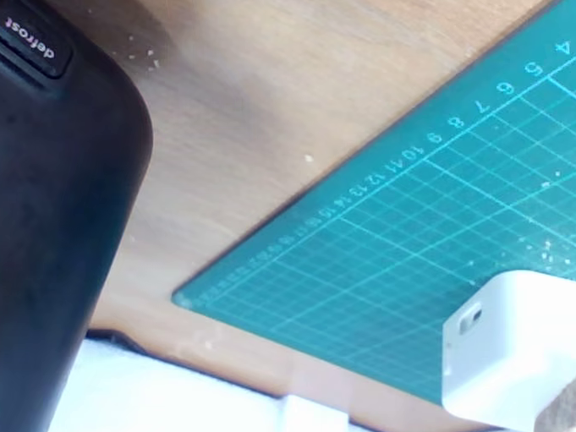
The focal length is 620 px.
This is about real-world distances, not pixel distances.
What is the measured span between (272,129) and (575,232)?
17.1cm

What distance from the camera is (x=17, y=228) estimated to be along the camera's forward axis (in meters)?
0.197

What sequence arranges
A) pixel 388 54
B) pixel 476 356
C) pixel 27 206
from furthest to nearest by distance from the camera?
pixel 476 356, pixel 388 54, pixel 27 206

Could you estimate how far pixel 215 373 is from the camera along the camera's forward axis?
24.53 inches

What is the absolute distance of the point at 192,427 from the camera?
1.953 ft

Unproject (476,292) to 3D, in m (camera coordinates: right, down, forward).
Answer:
(0.122, 0.050, 0.406)

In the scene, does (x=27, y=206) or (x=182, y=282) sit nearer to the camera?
(x=27, y=206)

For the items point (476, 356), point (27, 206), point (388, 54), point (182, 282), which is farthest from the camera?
point (182, 282)

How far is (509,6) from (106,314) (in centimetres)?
42.4

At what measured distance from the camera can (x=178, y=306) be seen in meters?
0.498

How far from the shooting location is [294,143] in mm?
317

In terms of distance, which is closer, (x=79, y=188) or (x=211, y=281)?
(x=79, y=188)

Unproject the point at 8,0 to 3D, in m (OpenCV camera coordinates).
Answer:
(-0.090, -0.069, 0.206)

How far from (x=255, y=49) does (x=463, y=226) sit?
15.6 cm

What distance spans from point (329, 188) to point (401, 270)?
0.089m

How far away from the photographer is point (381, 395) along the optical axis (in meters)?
0.609

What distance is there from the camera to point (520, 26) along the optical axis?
0.236 m

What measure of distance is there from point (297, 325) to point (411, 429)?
0.259 metres

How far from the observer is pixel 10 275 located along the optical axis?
193 millimetres

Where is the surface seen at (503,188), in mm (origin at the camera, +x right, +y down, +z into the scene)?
(108, -14, 314)

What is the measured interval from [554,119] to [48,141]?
203mm

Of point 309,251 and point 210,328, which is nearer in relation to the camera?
point 309,251

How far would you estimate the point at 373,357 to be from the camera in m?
0.523
